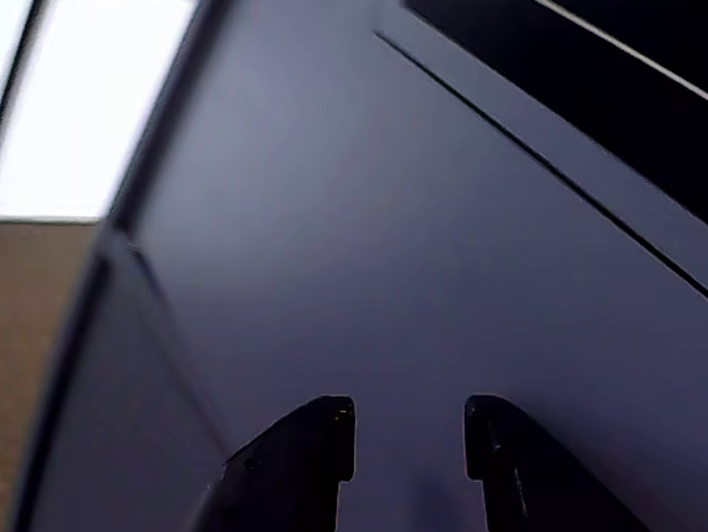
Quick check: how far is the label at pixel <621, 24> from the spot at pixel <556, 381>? Approximately 5.5 cm
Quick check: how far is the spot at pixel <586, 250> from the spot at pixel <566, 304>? Approximately 0.9 cm
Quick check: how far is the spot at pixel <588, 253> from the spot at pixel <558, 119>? Approximately 2.3 cm
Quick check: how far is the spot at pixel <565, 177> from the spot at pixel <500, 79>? Approximately 2.5 cm
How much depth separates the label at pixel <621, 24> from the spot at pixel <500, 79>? Approximately 2.2 cm
